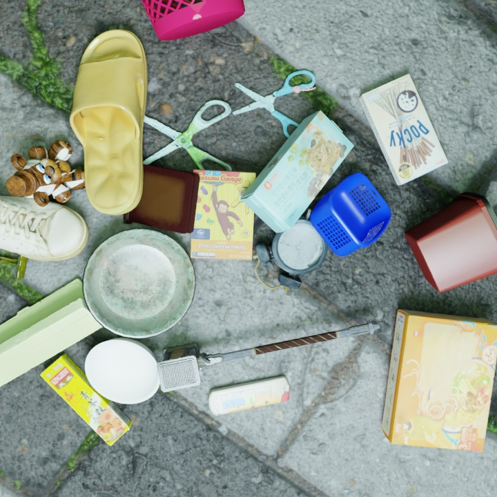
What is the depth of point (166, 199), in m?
0.901
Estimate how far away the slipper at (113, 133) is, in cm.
88.0
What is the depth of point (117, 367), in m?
0.905
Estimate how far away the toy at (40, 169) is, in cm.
87.3
